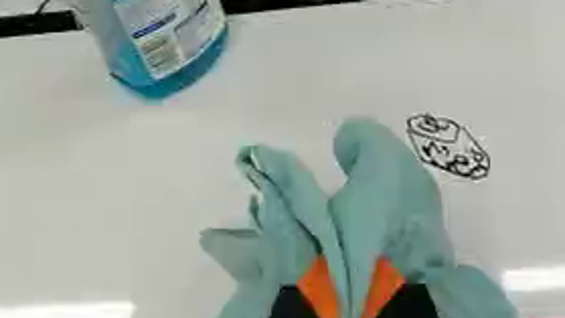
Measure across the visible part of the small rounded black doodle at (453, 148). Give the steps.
Actual span ~ 7.2 cm
Opposite edges: (405, 124), (489, 166)
Apparent span = sqrt((489 - 405)**2 + (166 - 124)**2) = 94 px
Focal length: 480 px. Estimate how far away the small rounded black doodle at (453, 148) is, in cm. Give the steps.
Distance from the camera = focal length * actual span / apparent span = 480 * 7.2 / 94 = 36.8 cm
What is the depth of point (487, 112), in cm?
38.8
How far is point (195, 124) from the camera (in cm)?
39.9
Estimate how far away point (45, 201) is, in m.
0.36
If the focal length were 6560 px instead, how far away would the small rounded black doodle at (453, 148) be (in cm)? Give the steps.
Distance from the camera = focal length * actual span / apparent span = 6560 * 7.2 / 94 = 502.5 cm
